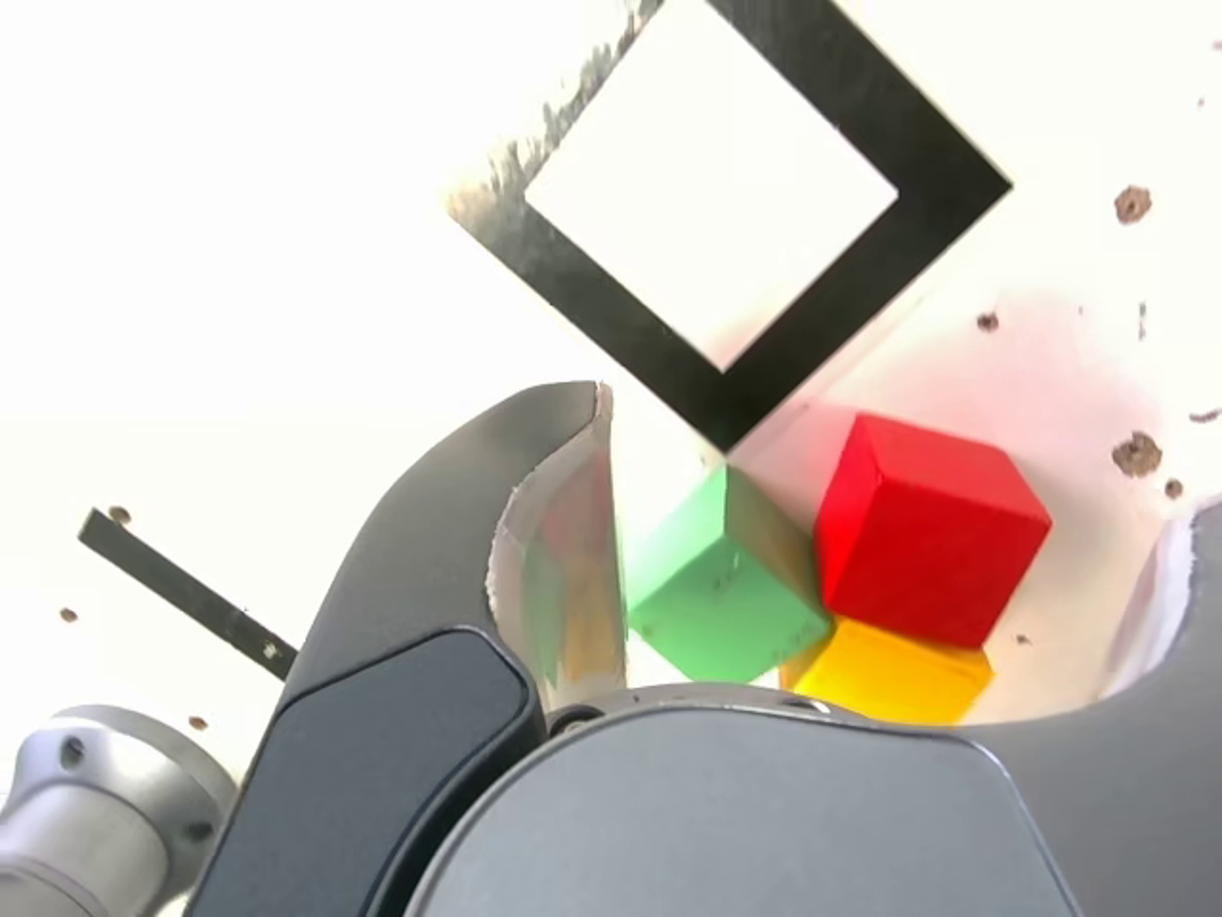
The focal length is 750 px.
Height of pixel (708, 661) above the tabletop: 40mm
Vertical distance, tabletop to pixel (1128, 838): 157mm
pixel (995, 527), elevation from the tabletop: 40mm
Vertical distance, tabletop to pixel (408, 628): 141mm
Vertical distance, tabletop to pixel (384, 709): 150mm
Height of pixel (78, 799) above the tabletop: 29mm
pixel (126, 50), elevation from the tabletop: 0mm
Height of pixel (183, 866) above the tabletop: 22mm
